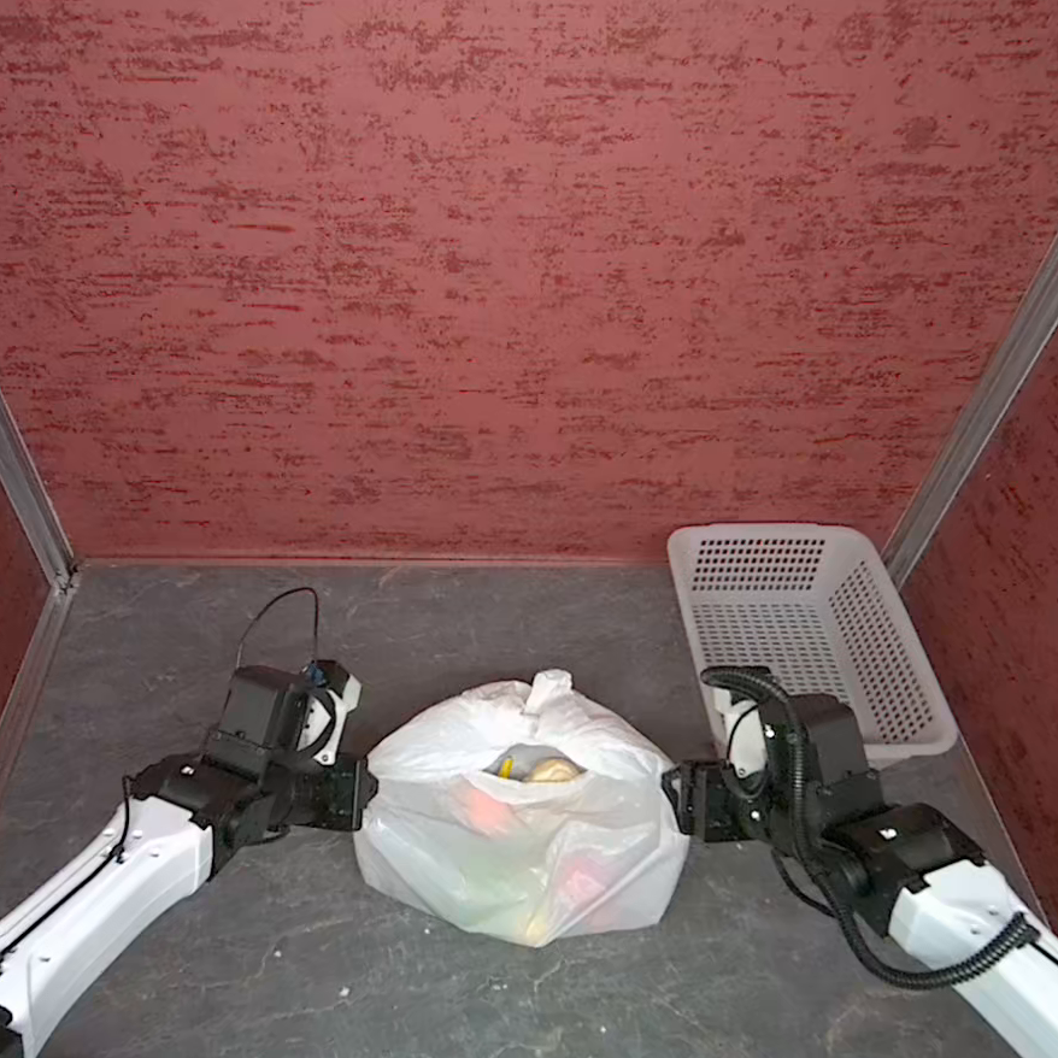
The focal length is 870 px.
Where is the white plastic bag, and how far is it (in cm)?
(534, 811), 93.0 cm
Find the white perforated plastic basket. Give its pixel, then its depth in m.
(818, 606), 1.182 m
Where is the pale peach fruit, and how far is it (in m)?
(532, 763), 0.999 m
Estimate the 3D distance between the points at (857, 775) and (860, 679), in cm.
52.9
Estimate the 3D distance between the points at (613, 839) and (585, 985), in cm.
14.7
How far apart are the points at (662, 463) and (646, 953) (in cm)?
61.1
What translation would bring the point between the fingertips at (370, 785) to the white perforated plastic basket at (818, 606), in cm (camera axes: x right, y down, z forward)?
58.2, -19.1, 32.8
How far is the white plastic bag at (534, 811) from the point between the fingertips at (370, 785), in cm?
18.9
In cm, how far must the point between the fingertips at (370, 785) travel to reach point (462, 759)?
9.4
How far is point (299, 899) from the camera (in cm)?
92.3
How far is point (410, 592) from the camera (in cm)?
121.5
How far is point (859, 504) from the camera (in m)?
1.197
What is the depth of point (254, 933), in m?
0.898
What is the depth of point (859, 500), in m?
1.192
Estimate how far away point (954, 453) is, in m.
1.103
